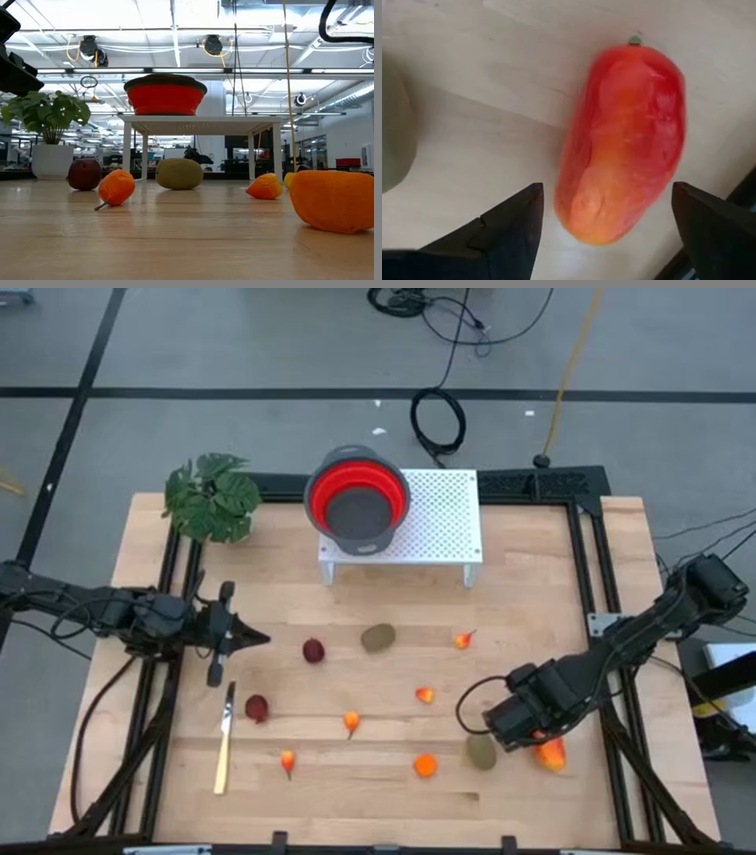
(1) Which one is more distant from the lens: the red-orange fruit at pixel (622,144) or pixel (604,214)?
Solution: Checking the red-orange fruit at pixel (622,144) against pixel (604,214), the farther from the camera turns out to be pixel (604,214).
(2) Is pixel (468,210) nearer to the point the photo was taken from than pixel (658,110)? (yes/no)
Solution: no
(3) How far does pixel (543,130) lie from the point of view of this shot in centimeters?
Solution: Along the camera's viewing axis, pixel (543,130) is 16.7 cm out.
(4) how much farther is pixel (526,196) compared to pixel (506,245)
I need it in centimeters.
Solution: The depth offset of pixel (526,196) relative to pixel (506,245) is 2.2 cm.
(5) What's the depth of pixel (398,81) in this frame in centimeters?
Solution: In camera coordinates, pixel (398,81) has a depth of 12.7 cm.
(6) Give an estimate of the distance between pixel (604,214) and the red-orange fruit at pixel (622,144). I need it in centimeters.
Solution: Straight-line distance, pixel (604,214) to the red-orange fruit at pixel (622,144): 4.2 cm.
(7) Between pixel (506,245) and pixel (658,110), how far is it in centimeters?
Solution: Pixel (658,110) and pixel (506,245) sit about 8.0 cm from each other.
